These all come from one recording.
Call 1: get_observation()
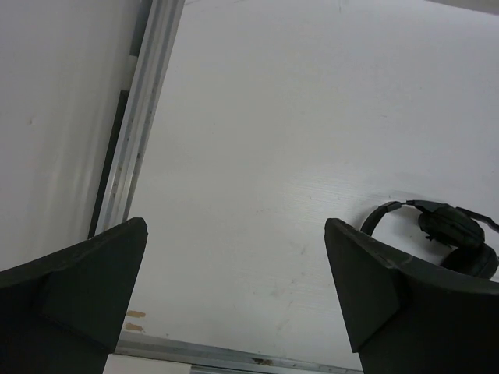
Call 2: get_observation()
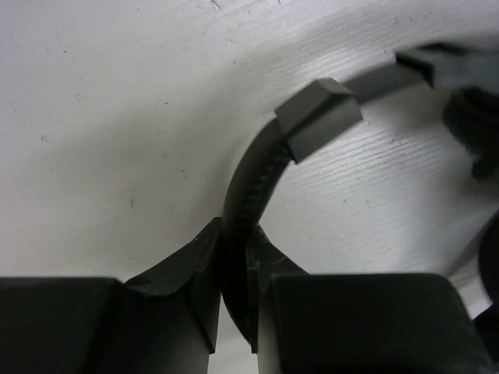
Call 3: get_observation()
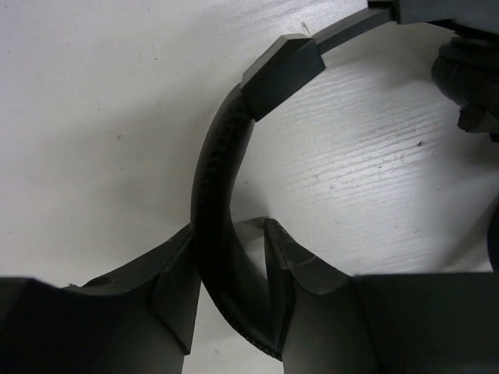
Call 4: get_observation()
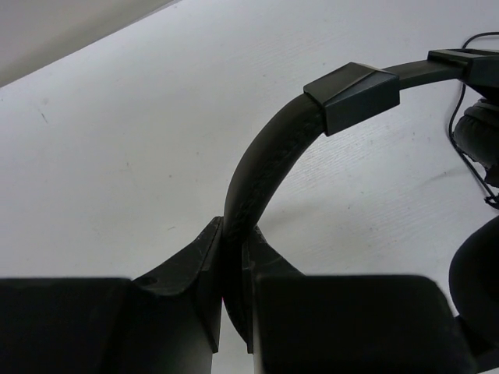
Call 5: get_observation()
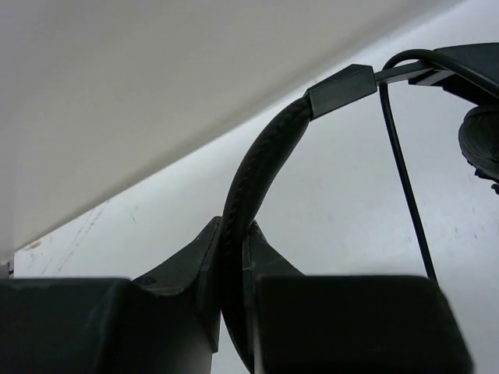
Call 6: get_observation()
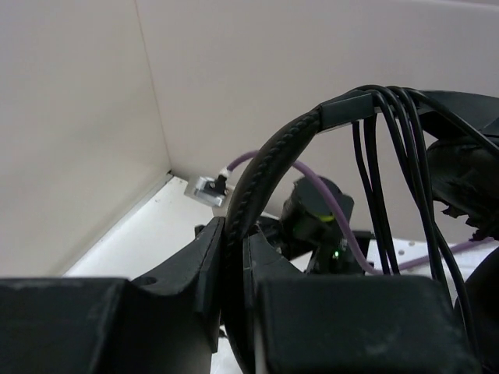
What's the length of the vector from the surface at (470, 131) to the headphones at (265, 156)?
Roughly 0.081 meters.

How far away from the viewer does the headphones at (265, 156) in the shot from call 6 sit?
0.115 meters or so.

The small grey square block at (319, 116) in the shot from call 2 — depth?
0.094 meters from the camera.

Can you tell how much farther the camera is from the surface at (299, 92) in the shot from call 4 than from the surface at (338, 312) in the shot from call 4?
The surface at (299, 92) in the shot from call 4 is 0.346 meters farther back.

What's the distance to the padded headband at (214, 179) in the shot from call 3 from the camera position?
0.105 meters.

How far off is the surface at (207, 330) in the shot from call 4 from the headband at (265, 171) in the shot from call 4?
About 0.054 meters, straight-line.

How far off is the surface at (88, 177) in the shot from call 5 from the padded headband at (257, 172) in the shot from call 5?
Somewhere around 0.492 meters.

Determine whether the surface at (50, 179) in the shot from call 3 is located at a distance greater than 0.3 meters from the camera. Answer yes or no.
No

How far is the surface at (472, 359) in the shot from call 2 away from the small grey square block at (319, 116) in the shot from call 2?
~0.076 meters

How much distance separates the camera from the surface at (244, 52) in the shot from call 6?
Roughly 0.626 meters from the viewpoint.

